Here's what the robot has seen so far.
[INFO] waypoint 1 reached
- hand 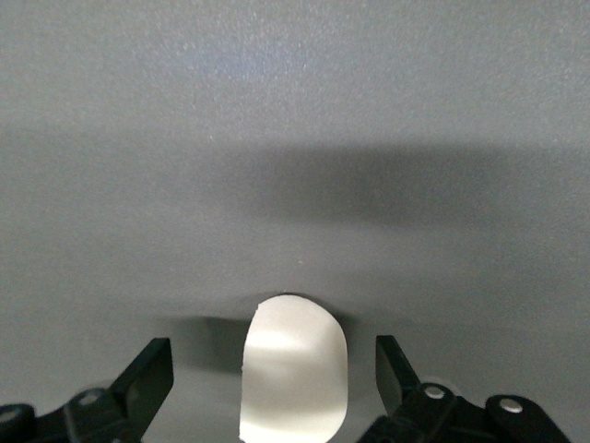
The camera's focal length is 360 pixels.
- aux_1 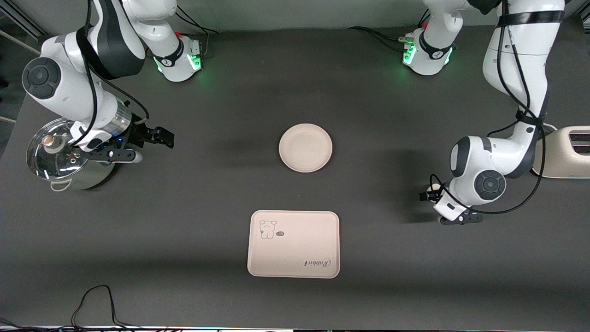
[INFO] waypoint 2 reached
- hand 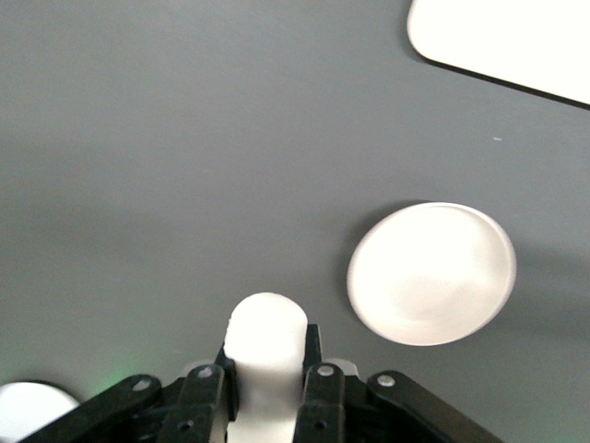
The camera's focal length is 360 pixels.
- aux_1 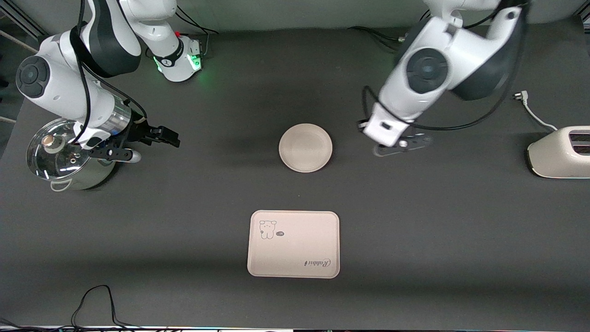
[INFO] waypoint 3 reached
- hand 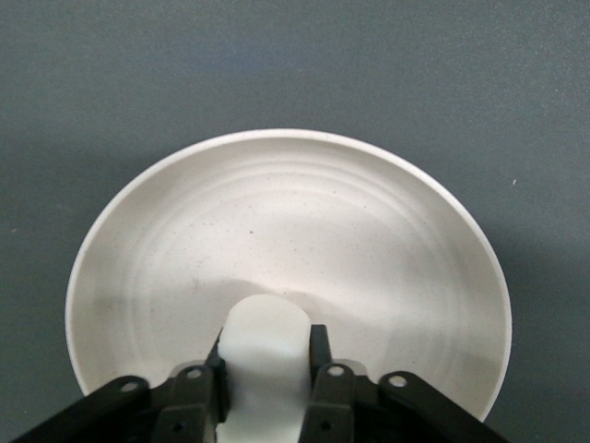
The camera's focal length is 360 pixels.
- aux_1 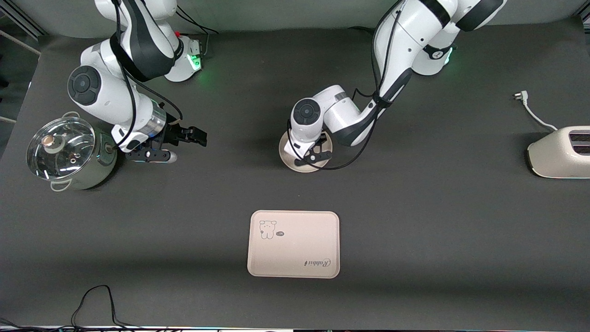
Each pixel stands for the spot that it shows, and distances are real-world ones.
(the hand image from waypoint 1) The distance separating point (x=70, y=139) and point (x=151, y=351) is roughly 3.6 inches.
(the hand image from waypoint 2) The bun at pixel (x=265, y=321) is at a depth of 5.5 inches.
